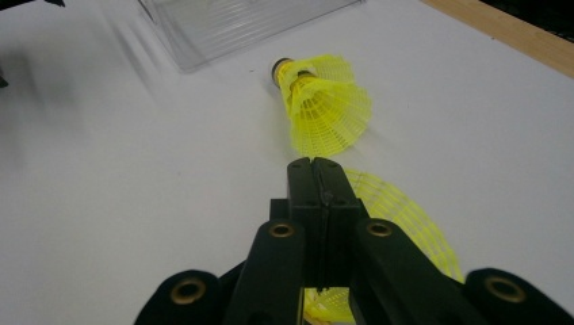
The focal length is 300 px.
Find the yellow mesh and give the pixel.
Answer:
[412,224]

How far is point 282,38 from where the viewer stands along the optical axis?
33.1 cm

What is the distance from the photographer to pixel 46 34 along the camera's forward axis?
0.345m

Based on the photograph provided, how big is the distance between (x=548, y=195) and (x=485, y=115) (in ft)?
0.265

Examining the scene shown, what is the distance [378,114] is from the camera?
0.263 m

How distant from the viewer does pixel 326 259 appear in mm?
82

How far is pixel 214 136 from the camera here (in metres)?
0.254

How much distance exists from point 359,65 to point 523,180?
0.568ft

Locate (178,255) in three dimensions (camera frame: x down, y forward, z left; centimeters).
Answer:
(6.2, 19.7, 7.3)

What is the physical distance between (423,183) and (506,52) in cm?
20.2

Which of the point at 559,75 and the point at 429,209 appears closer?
the point at 429,209

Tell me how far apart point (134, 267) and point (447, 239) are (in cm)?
20.9

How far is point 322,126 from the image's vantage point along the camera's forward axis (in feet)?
0.817

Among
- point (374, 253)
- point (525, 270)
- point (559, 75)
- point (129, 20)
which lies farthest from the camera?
point (129, 20)

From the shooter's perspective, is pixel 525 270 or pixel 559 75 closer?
pixel 525 270

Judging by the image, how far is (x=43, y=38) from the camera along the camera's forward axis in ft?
1.116

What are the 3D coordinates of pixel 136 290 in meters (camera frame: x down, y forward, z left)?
(0.081, 0.185, 0.095)

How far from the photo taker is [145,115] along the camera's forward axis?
27.0cm
